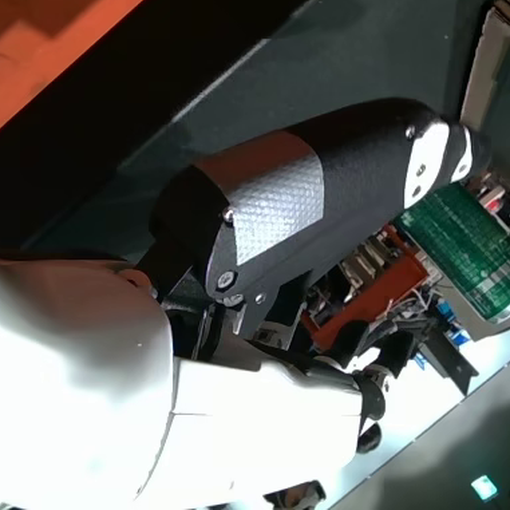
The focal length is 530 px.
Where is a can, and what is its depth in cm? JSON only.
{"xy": [481, 256], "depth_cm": 34.7}
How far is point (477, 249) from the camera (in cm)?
34.9
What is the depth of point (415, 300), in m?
1.93
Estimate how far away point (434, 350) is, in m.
2.33
